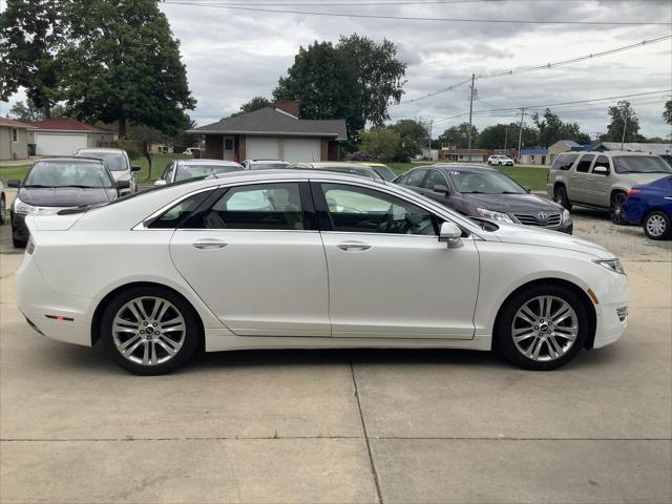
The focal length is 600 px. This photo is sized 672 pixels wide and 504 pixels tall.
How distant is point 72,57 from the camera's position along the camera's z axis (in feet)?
171

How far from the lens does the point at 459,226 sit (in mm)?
4785

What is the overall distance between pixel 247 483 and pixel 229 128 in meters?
38.4

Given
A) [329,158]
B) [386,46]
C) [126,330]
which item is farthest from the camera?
[386,46]

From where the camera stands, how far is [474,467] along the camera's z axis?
3430 millimetres

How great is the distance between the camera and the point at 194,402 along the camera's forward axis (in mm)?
4199

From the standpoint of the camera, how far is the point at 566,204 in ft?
59.6

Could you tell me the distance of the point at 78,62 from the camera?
5184cm

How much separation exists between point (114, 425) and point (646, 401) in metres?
3.78

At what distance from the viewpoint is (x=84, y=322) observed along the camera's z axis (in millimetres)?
4531

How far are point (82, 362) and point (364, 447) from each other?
267 centimetres

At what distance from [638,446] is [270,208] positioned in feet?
10.0

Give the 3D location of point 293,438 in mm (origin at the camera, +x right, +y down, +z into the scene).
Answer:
(-265, 1160, 3709)

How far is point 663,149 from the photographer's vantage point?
72.9 m

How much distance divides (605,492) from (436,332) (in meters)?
1.78

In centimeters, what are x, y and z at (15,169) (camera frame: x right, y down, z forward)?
(-1802, -463, 3347)

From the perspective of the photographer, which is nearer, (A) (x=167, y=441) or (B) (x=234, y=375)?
(A) (x=167, y=441)

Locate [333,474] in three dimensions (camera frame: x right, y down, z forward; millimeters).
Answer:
(-15, 1241, 3330)

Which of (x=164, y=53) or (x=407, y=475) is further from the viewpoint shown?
(x=164, y=53)

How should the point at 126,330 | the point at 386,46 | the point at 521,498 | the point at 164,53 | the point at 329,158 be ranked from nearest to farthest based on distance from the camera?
the point at 521,498
the point at 126,330
the point at 329,158
the point at 164,53
the point at 386,46

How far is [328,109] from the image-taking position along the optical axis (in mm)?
70188

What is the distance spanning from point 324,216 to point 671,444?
2.84 metres

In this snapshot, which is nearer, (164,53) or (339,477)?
(339,477)
